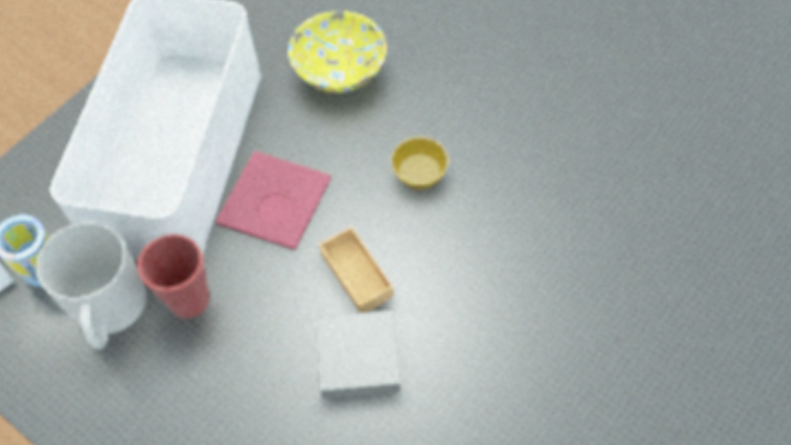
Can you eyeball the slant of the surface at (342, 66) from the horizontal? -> Approximately 1°
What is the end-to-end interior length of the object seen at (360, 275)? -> Approximately 90 mm
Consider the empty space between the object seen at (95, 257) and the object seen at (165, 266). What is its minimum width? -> Approximately 12 mm
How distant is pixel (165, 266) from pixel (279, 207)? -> Approximately 158 mm
